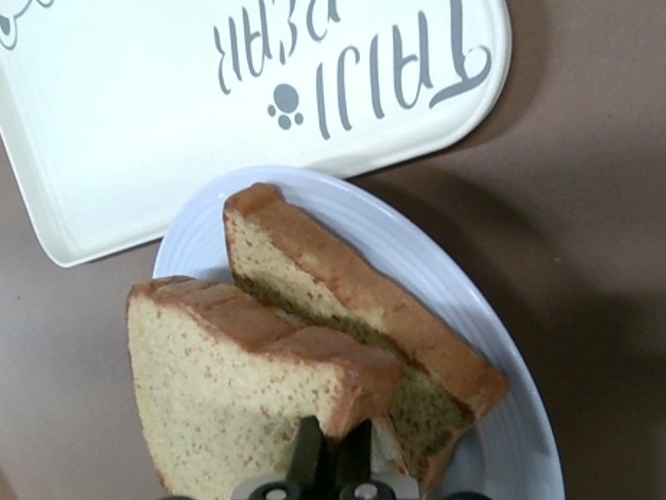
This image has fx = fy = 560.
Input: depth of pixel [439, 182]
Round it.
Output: 20 cm
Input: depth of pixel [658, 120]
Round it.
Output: 15 cm
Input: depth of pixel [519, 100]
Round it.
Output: 18 cm
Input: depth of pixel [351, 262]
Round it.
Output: 19 cm
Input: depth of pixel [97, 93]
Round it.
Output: 34 cm
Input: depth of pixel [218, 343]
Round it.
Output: 18 cm
